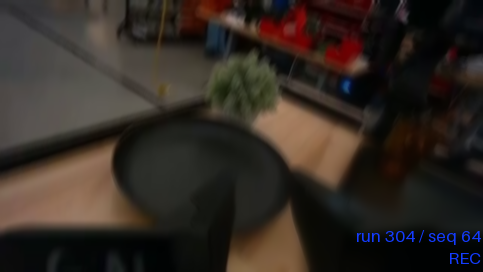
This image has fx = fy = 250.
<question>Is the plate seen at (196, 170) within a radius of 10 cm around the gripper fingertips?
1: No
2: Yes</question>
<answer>1</answer>
